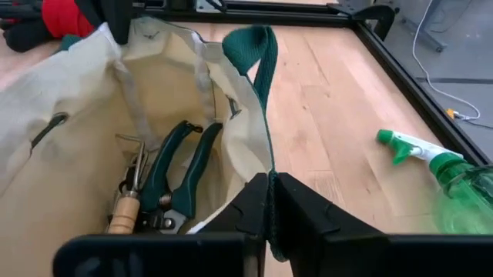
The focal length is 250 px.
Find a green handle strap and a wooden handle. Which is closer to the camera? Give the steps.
Green handle strap: at (250, 42), depth ≈ 14.6 cm
Wooden handle: at (122, 224), depth ≈ 17.6 cm
Depths: 14.6 < 17.6
Answer: green handle strap
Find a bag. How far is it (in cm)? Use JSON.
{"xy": [106, 89], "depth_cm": 18.2}
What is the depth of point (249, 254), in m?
0.038
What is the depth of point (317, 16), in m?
0.523
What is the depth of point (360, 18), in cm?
51.8
